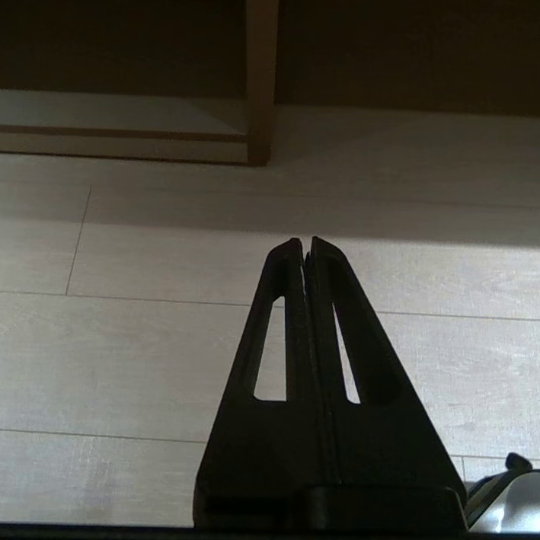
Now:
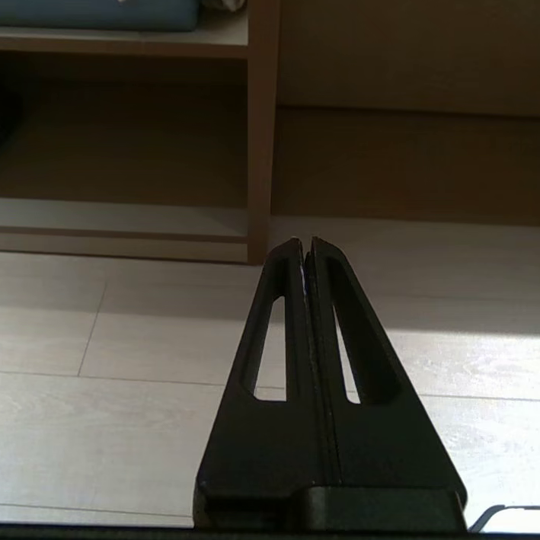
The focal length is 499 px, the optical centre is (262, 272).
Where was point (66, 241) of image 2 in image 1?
[41, 139]
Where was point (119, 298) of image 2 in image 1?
[106, 206]
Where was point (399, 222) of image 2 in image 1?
[422, 113]
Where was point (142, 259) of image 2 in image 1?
[129, 159]
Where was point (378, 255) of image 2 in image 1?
[397, 154]
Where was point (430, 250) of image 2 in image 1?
[456, 148]
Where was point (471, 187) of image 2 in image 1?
[509, 70]
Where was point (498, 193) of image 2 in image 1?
[539, 76]
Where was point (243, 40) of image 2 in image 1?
out of view
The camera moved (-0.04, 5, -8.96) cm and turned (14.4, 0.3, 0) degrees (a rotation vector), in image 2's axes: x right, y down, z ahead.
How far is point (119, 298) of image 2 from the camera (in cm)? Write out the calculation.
Match in image 1: (106, 206)
Lens distortion: small
With the camera's turn undone = (106, 206) rotated by (-14.4, -0.3, 0) degrees = (103, 332)
Parallax in y = 332 - 298 = 34 px
Pixels from centre = 332 - 272 = 60 px
Depth = (focal length * move down - pixels from centre * move ahead) / parallax = (499 * 5 - 60 * (-8.96)) / 34 = (2495 - (-537.6)) / 34 = 3032.6 / 34 = 89.2 cm
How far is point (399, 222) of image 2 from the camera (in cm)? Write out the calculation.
Match in image 1: (422, 113)
Lens distortion: small
With the camera's turn undone = (422, 113) rotated by (-14.4, -0.3, 0) degrees = (412, 244)
Parallax in y = 244 - 222 = 22 px
Pixels from centre = 244 - 272 = -28 px
Depth = (focal length * move down - pixels from centre * move ahead) / parallax = (499 * 5 - (-28) * (-8.96)) / 22 = (2495 - 250.88) / 22 = 2244.12 / 22 = 102.0 cm
